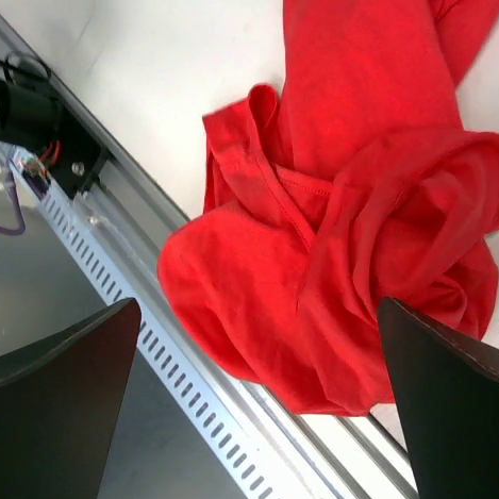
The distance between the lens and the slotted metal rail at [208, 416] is 0.360 m.
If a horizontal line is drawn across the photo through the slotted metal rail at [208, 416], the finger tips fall above it.
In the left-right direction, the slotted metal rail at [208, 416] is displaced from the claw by 0.045 m to the left.
